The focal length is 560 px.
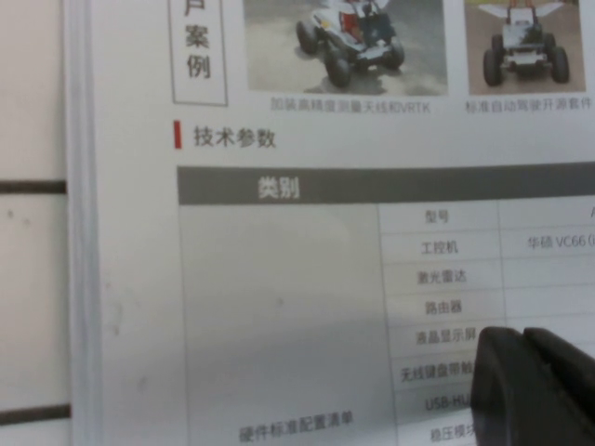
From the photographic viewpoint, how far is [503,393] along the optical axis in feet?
0.29

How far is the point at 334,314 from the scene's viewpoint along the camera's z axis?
12.8 centimetres

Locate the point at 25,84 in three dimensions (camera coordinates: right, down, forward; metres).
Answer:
(-0.055, -0.030, 0.117)

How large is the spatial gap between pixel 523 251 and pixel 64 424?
112 mm

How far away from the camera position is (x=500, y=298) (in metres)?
0.14

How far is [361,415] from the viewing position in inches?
5.02

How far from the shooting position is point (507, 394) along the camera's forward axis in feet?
0.28

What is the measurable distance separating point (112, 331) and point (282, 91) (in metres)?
0.07

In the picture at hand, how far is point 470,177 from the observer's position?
5.55 inches

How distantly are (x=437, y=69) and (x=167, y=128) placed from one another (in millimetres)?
69

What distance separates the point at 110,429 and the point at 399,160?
8.8 cm

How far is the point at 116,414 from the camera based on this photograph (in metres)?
0.12

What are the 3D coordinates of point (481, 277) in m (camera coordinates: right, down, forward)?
(0.046, 0.012, 0.138)

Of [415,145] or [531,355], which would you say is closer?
[531,355]

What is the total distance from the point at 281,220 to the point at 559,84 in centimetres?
8.6

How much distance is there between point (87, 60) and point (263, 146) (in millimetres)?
42

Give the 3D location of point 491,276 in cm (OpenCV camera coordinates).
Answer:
(4.8, 1.1, 13.8)

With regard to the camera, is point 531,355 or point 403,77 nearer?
point 531,355

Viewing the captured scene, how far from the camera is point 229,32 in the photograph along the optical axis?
0.13 meters

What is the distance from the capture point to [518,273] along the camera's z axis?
14.0cm
